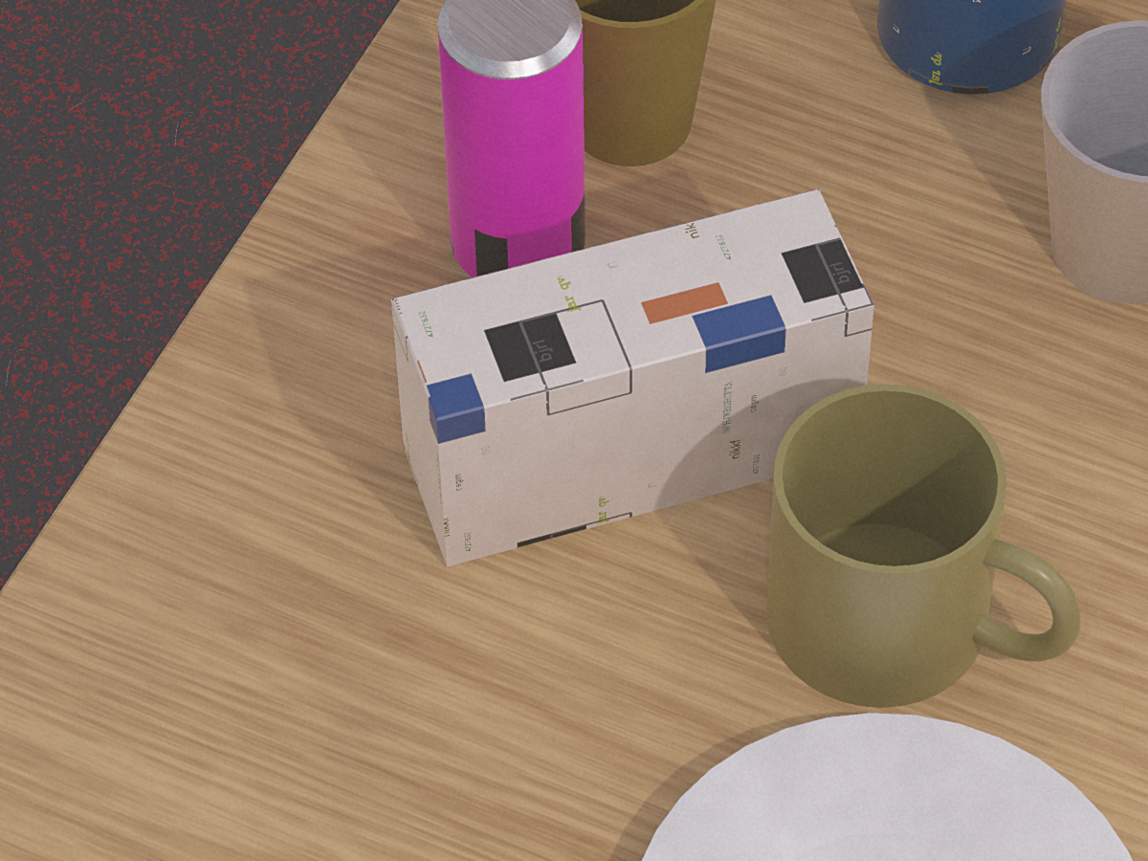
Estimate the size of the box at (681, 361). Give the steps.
True size: about 18.4 cm
Endpoints: (403, 437), (873, 310)
Size in the image = sqrt((873 - 403)^2 + (437 - 310)^2) = 487 px
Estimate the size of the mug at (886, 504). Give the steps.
True size: about 11.6 cm
Endpoints: (849, 388), (946, 688)
Size in the image = sqrt((946 - 849)^2 + (688 - 388)^2) = 315 px
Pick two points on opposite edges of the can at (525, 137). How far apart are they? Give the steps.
True size: about 5.2 cm
Endpoints: (444, 139), (582, 137)
Size in the image = sqrt((582 - 444)^2 + (139 - 137)^2) = 138 px
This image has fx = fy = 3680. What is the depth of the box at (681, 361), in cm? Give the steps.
Distance from the camera = focal length * true size / size in the image = 3680 * 18.4 / 487 = 139.0 cm
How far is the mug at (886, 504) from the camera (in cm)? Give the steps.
Distance from the camera = focal length * true size / size in the image = 3680 * 11.6 / 315 = 135.5 cm
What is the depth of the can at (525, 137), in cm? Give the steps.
Distance from the camera = focal length * true size / size in the image = 3680 * 5.2 / 138 = 138.7 cm
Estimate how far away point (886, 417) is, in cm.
132.0
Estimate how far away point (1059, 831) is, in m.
1.28
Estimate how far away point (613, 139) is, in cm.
146.8
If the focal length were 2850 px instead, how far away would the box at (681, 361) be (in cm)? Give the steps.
Distance from the camera = focal length * true size / size in the image = 2850 * 18.4 / 487 = 107.7 cm
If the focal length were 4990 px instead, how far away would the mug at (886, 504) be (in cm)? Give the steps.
Distance from the camera = focal length * true size / size in the image = 4990 * 11.6 / 315 = 183.8 cm
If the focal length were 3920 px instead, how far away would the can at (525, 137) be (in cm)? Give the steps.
Distance from the camera = focal length * true size / size in the image = 3920 * 5.2 / 138 = 147.7 cm
